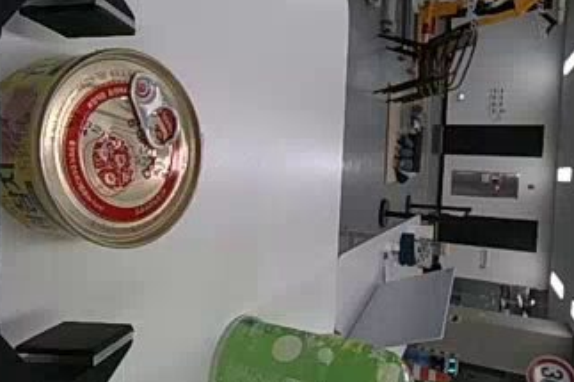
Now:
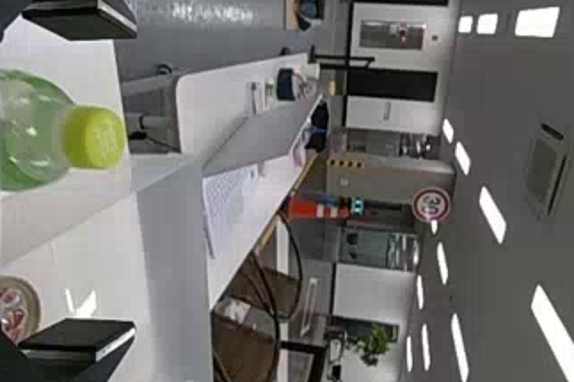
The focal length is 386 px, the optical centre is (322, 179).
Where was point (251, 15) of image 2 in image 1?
[357, 172]
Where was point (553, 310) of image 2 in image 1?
out of view
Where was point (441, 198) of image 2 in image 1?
[564, 371]
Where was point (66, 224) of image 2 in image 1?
out of view
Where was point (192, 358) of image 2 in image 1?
out of view
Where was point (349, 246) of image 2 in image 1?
out of view
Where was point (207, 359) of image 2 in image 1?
out of view
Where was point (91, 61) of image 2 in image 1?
[325, 279]
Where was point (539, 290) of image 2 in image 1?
out of view
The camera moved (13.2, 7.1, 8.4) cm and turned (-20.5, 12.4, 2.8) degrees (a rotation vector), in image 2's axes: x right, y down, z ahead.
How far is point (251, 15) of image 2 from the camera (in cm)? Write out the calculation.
Match in image 1: (357, 172)
Lens distortion: small
Without the rotation = (357, 172) rotated by (20.5, -12.4, -2.8) degrees = (268, 26)
Disparity in x = 268 - 251 = 17 px
Pixels from centre = 268 - 322 = -54 px
Depth = (focal length * move right - pixels from centre * move ahead) / disparity = (386 * 13.2 - (-54) * 8.4) / 17 = (5095.2 - (-453.6)) / 17 = 5548.8 / 17 = 326.4 cm
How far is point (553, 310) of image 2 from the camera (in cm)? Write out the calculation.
Match in image 1: out of view, so can't triangulate
Depth ~ 337.2 cm
